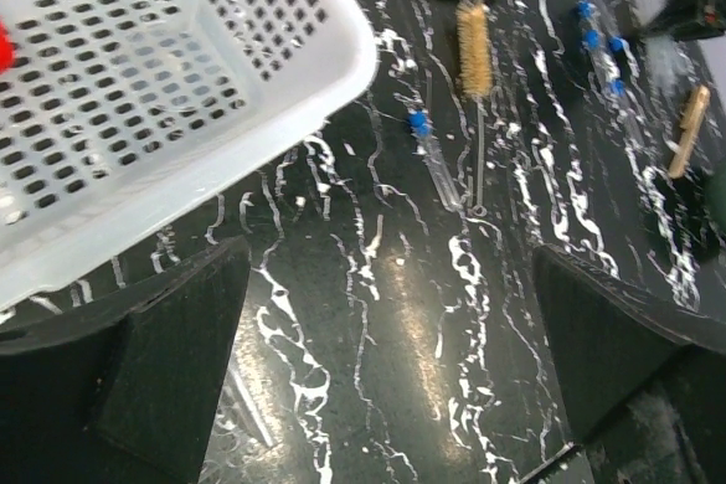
Please find the distance between the white perforated basket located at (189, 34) and the gripper's fingertips. I need it in centimeters. Leave out the unit. Answer: 26
